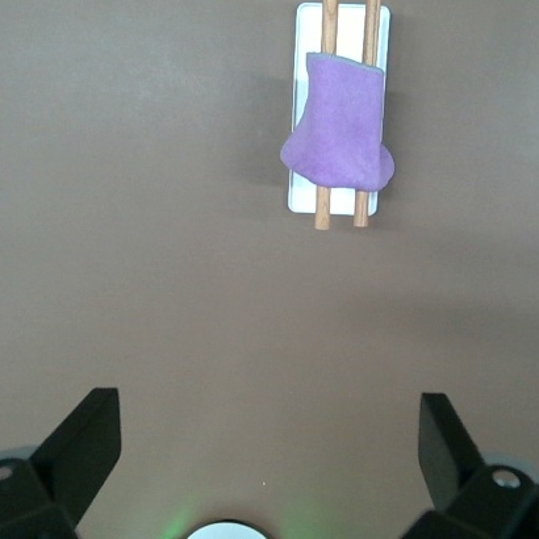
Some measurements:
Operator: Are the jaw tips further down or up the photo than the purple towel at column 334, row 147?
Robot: In the photo, the jaw tips appear further down.
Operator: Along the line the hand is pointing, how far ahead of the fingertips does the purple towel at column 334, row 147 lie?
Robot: Still 12.9 in.
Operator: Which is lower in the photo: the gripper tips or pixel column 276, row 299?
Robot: The gripper tips are lower in the photo.
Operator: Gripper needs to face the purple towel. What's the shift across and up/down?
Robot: You'd go 1.6 in to the right and 4.3 in up.
